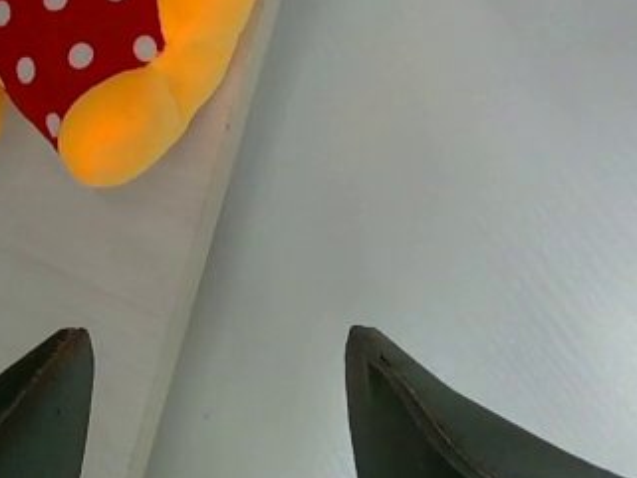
**Question:** How far is point (70,20) from where the picture was taken?
**Answer:** ~22.8 cm.

**Question:** I need to know: is point (276,72) over 20 cm from the camera? Return a boolean.
**Answer:** True

**Question:** How far off is point (445,127) from point (70,20)?
**Answer:** ~15.9 cm.

**Question:** Is the separation between point (570,191) and the camera under 20 cm? Return a boolean.
**Answer:** False

**Question:** How much is the distance from point (570,191) to point (431,250)?
**Answer:** ~5.7 cm.

**Question:** If you measured straight from point (276,72) to point (445,256) with a ruler, what would you get?
**Answer:** ~10.8 cm.

**Question:** Estimate depth: point (445,256).
**Answer:** ~32.8 cm.

**Question:** Are the camera and point (431,250) more than 75 cm apart? Return a boolean.
**Answer:** False

